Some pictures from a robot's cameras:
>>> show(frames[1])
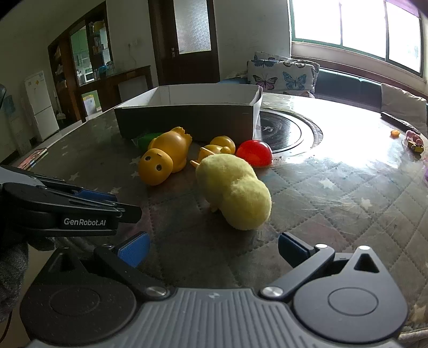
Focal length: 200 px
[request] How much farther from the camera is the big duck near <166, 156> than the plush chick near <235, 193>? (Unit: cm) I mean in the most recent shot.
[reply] 7.0
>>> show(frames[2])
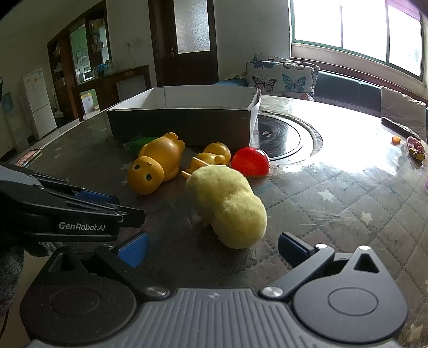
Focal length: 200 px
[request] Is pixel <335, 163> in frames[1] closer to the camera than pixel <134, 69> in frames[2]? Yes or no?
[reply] Yes.
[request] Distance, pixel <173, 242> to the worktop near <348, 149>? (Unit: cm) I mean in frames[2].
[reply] 34.7
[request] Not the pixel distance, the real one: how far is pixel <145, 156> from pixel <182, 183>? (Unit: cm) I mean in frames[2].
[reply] 6.1
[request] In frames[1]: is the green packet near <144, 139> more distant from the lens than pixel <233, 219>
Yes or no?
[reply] Yes.
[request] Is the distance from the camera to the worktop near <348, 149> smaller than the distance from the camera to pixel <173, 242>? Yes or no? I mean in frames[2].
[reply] No.
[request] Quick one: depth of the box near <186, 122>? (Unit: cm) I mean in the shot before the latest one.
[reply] 32.7
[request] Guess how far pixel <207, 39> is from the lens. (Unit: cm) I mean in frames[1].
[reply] 203.8
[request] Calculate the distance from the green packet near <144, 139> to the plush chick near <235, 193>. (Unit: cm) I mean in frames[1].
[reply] 21.9
